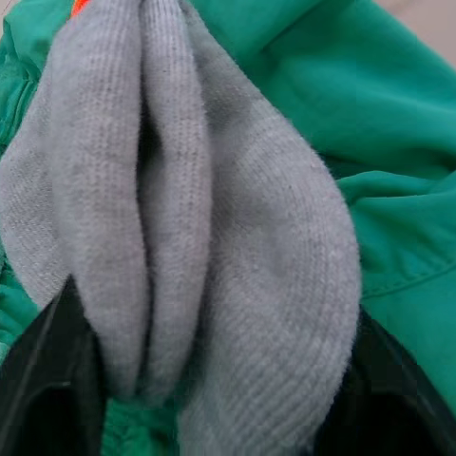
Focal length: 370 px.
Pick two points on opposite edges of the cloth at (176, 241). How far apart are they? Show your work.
True size ≈ 5.5 cm
Edges: (87, 318), (299, 137)
Size in the image = √((299 − 87)² + (318 − 137)²) = 279 px
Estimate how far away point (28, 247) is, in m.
0.11
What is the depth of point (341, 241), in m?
0.06
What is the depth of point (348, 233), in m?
0.06
